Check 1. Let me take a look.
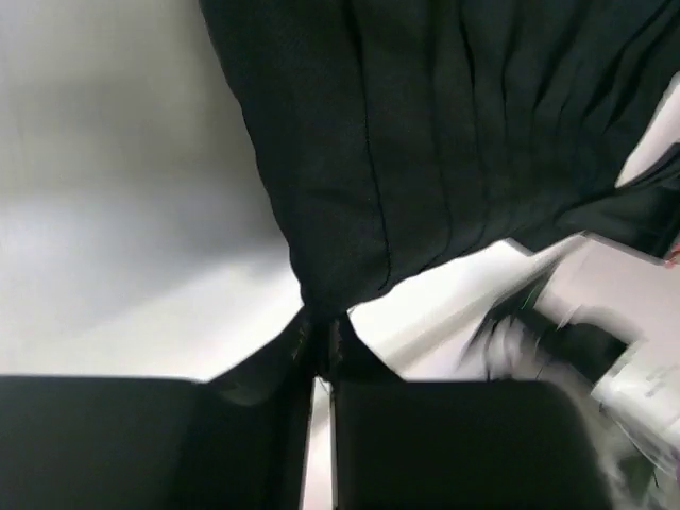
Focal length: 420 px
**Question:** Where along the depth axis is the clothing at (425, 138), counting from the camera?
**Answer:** 194 millimetres

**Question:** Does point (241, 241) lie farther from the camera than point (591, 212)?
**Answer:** No

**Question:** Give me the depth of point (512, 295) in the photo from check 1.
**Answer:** 565 millimetres

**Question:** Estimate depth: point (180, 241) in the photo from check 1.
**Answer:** 150 millimetres

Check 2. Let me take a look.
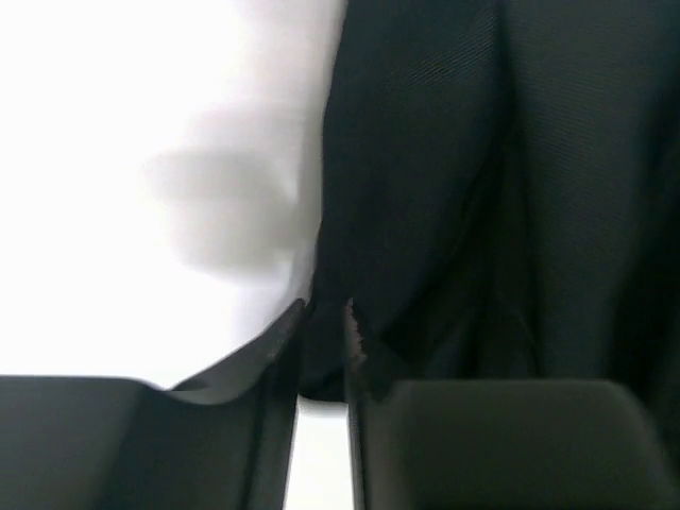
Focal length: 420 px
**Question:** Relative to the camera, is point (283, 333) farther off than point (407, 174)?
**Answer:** No

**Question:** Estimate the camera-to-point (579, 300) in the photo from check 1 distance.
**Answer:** 846 millimetres

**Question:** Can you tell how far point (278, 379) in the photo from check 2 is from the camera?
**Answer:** 85 millimetres

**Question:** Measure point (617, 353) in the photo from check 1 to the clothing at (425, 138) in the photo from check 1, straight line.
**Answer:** 456 millimetres

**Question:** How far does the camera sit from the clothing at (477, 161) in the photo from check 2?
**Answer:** 145 millimetres

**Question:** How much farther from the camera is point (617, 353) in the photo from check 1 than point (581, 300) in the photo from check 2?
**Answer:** 346 millimetres

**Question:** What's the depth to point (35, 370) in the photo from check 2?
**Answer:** 146 millimetres

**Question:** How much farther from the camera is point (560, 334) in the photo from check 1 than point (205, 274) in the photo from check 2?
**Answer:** 384 millimetres

